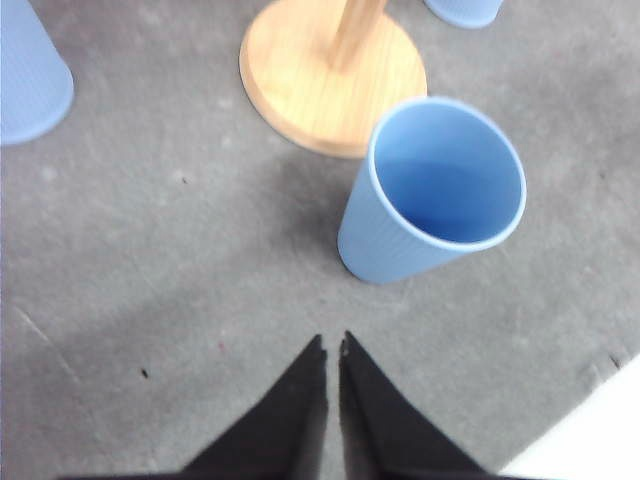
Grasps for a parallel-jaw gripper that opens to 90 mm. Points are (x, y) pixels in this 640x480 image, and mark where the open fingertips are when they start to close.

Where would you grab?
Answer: [[339, 199], [495, 252]]

